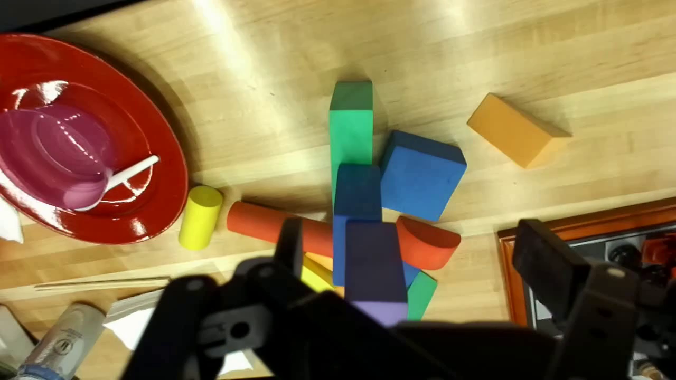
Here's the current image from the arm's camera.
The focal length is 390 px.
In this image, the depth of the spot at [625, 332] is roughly 8.4 centimeters.
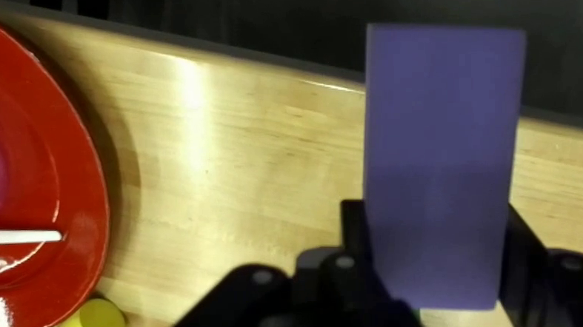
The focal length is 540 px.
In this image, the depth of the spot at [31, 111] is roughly 36.8 centimeters.
